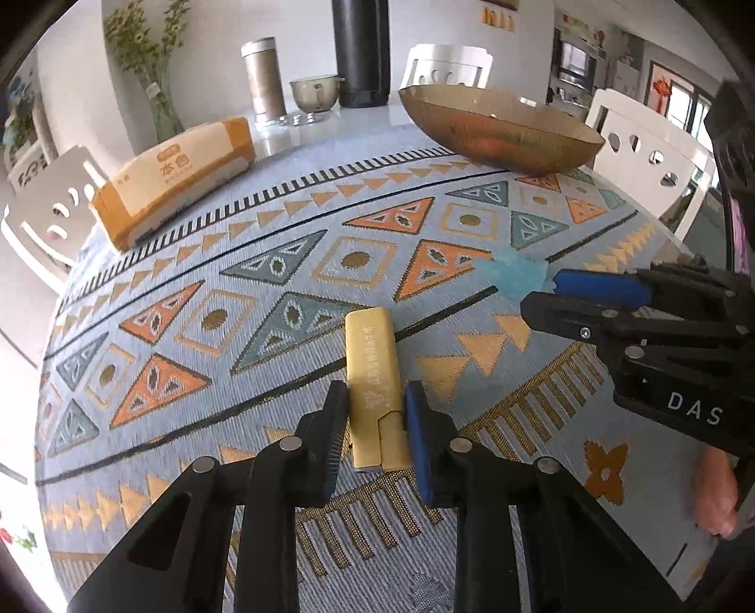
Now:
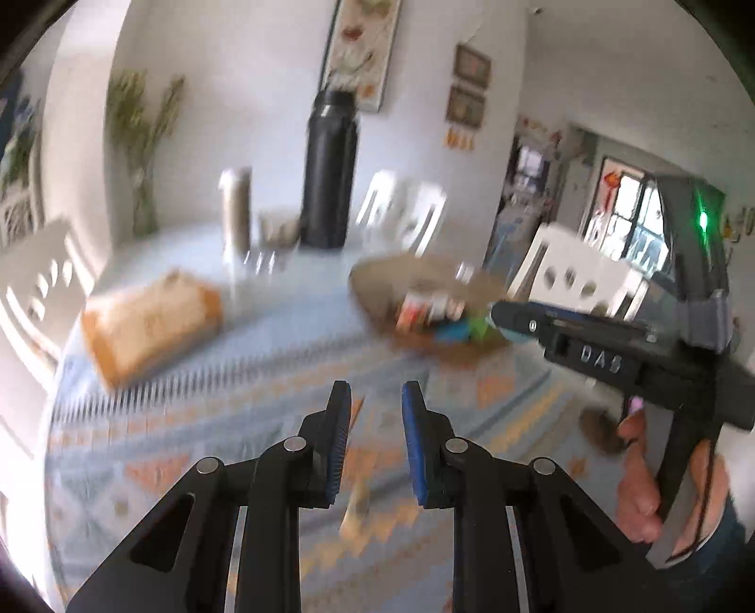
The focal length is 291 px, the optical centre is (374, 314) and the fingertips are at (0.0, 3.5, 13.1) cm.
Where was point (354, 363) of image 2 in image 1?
[415, 173]
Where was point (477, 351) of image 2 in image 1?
[558, 167]
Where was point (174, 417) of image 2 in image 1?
[188, 252]
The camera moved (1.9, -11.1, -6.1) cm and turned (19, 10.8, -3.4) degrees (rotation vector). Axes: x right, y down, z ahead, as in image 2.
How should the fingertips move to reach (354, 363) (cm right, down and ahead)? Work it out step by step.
Same point in image 1: (415, 173)
Lens distortion: too large to triangulate
Depth by eye ≈ 37.0 cm
Right of the camera = (x − centre x) × depth / focal length = (354 − 374) × 37.0 / 291 = -2.5 cm
Down from the camera = (y − centre y) × depth / focal length = (363 − 314) × 37.0 / 291 = 6.2 cm
From the fingertips = (right, down, depth) − fingertips = (-2.5, 6.2, 37.0) − (0.0, 3.5, 13.1) = (-2.5, 2.7, 23.9) cm
If I closed now, would that point be between the fingertips? no
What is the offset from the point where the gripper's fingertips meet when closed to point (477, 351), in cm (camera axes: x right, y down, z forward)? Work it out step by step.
Same point in image 1: (558, 167)
Lens distortion: too large to triangulate
Depth by eye ≈ 33.6 cm
Right of the camera ≈ 12.6 cm
Down from the camera ≈ 4.4 cm
From the fingertips = (right, down, depth) − fingertips = (12.6, 4.4, 33.6) − (0.0, 3.5, 13.1) = (12.6, 0.9, 20.5) cm
If I closed now, would that point be between the fingertips? no
